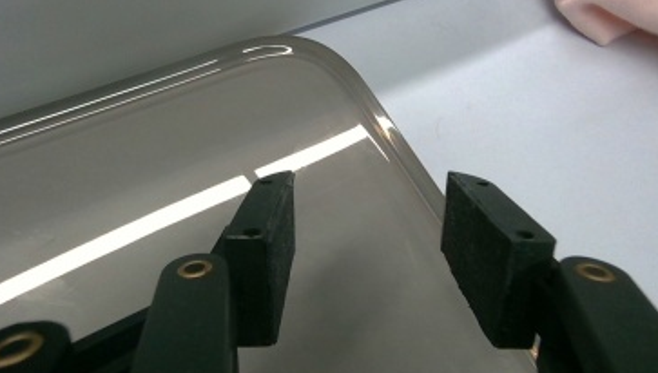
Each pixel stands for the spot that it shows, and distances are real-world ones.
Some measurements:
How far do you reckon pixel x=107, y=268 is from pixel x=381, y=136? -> Estimated: 10.3 cm.
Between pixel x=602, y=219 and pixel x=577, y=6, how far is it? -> 10.6 cm
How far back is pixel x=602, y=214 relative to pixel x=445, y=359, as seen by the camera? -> 2.6 cm, approximately.
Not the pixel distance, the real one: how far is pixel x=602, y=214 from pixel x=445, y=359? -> Best guess: 8.2 cm.
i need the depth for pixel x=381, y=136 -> Roughly 15.0 cm.
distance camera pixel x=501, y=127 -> 15.6 cm from the camera.
